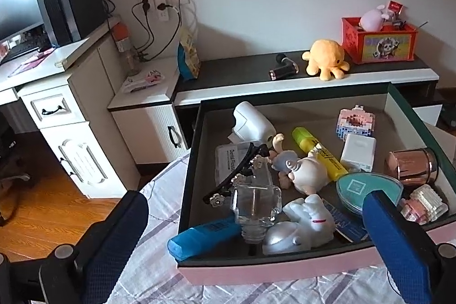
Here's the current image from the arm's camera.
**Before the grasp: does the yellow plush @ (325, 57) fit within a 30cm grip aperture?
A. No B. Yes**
B

